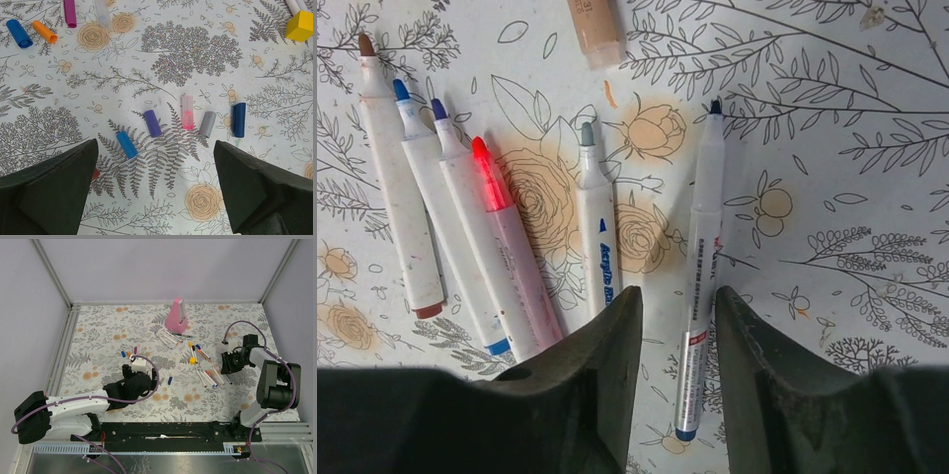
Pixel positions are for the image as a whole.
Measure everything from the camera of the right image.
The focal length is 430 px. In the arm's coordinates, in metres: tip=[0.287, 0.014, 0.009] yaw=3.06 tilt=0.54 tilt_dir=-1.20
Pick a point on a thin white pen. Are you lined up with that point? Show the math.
Thin white pen: pixel (702, 237)
Going straight down, the gripper lands at: (680, 287)
Gap right in the image ≈ 0.008 m
Gap up in the image ≈ 0.021 m
Image right, in the arm's axes = (cos(yaw), sin(yaw)) = (cos(3.06), sin(3.06)) = (-0.997, 0.082)
Image up, in the arm's axes = (-sin(yaw), cos(yaw)) = (-0.082, -0.997)
Move = gap right * image right + gap up * image up = 0.008 * (-0.997, 0.082) + 0.021 * (-0.082, -0.997) = (-0.010, -0.020) m
Target = tip + move = (0.287, 0.014) + (-0.010, -0.020) = (0.277, -0.006) m
Length of the move = sqrt((-0.010)^2 + (-0.020)^2) = 0.022 m
Lined up (within 0.02 m)? 0.022 >= 0.02, so no
